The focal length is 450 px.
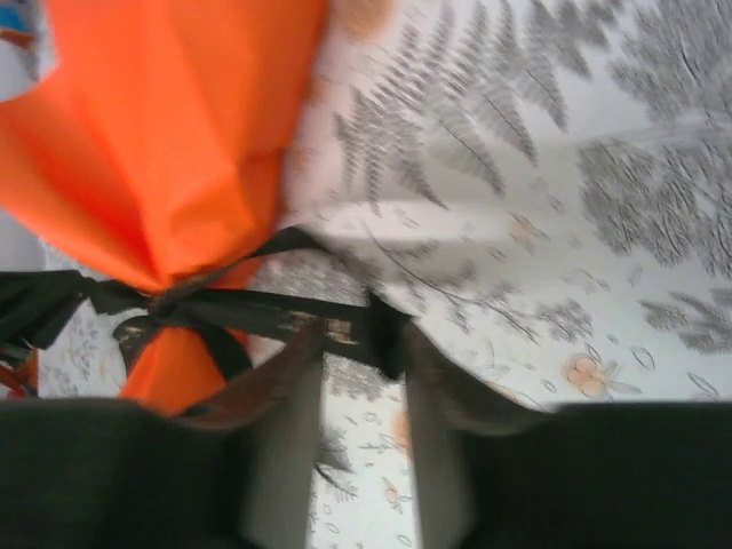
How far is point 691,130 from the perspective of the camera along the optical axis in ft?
0.526

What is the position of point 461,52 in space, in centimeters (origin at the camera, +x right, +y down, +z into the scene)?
(4.5, -10.8, 21.8)

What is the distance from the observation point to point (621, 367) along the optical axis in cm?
17.5

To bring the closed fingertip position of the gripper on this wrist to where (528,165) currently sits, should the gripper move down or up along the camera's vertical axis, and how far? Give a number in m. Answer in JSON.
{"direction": "up", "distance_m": 0.066}

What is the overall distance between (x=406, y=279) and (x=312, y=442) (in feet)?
0.468

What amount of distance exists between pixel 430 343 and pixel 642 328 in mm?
102

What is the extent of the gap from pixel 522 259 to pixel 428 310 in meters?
0.055

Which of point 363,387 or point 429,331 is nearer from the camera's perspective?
point 429,331

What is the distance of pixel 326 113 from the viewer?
10.89 inches

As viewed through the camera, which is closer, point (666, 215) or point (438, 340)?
point (666, 215)

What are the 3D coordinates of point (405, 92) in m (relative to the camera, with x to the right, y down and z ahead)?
(0.020, -0.096, 0.239)

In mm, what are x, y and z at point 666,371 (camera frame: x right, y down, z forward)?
(111, 37, 166)

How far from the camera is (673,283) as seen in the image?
16.4 cm

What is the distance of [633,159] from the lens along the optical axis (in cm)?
17.2

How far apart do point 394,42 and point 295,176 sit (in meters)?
0.102

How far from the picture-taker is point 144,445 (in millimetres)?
34

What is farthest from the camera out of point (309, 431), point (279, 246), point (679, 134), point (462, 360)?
point (279, 246)

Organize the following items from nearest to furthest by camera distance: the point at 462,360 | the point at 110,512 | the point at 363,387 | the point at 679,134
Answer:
the point at 110,512 → the point at 679,134 → the point at 462,360 → the point at 363,387

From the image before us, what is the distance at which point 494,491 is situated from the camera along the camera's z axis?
0.159 feet

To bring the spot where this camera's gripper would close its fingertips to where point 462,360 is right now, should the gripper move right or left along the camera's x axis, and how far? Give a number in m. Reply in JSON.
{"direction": "right", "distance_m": 0.048}

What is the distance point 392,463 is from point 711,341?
0.162 m

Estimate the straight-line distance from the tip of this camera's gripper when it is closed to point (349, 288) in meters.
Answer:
0.118

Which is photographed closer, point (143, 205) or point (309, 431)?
point (309, 431)

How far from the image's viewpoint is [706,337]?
0.518 ft

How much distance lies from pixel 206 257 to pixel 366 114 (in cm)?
12.9

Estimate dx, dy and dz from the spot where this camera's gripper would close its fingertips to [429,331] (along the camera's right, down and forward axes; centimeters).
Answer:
(3.3, 1.1, 8.2)

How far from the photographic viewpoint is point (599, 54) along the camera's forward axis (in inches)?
7.03
